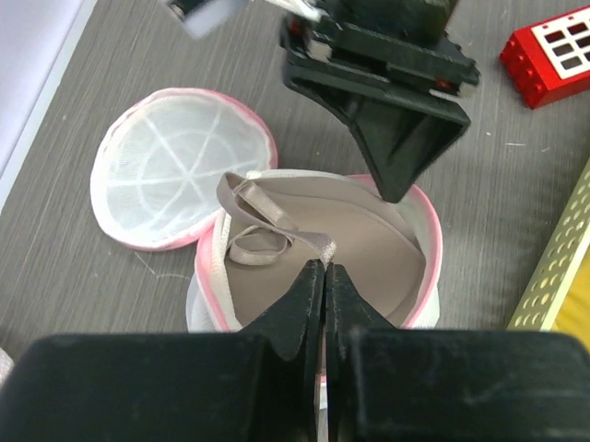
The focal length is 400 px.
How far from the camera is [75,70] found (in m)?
0.413

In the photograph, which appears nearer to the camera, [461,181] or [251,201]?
[251,201]

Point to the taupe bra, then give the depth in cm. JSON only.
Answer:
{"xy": [363, 253], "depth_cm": 26.3}

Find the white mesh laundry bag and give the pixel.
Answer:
(430, 262)

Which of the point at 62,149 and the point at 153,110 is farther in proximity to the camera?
the point at 62,149

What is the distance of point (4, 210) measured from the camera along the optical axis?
1.248ft

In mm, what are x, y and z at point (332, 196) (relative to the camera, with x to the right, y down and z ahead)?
(26, -17, 274)

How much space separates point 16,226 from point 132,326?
0.480 feet

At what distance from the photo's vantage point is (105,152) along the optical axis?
35.4 centimetres

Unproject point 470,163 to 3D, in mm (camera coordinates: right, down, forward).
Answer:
(154, -51, 336)

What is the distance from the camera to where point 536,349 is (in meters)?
0.031

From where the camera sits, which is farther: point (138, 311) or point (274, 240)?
point (138, 311)

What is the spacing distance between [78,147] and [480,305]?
0.383m

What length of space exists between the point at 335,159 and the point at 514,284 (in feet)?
0.599

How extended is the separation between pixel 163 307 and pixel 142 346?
323 millimetres

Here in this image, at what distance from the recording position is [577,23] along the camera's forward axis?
0.324m

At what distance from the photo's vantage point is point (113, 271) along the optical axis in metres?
0.351

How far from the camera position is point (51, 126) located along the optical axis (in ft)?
1.307

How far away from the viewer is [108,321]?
340mm
